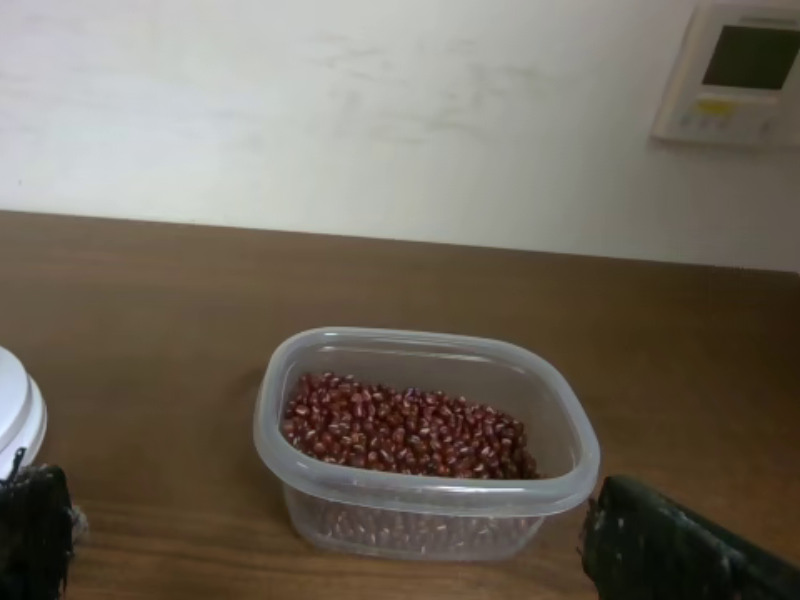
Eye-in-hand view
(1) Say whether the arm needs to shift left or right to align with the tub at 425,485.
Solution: right
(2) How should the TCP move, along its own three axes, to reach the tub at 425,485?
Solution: right by 1.4 inches; down by 3.6 inches; forward by 3.9 inches
